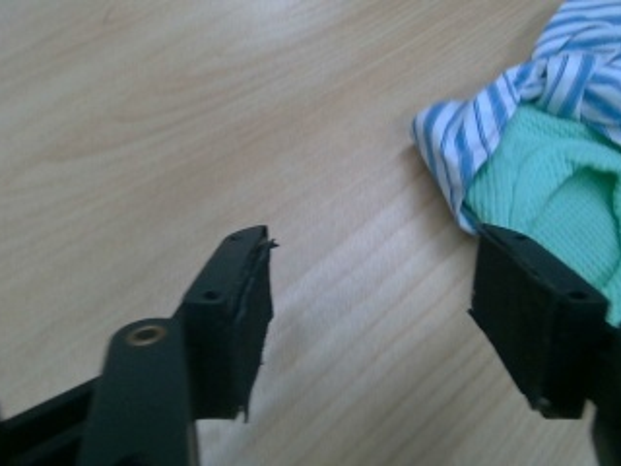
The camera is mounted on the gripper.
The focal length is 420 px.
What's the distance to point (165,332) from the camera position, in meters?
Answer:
0.069 m.
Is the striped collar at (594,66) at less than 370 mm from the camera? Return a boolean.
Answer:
True
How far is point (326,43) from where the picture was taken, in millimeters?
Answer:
192 mm.
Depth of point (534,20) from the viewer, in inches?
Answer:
7.8 in.
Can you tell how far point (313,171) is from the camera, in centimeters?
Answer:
16.8 cm.
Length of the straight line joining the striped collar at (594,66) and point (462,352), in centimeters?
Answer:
11.7 cm.
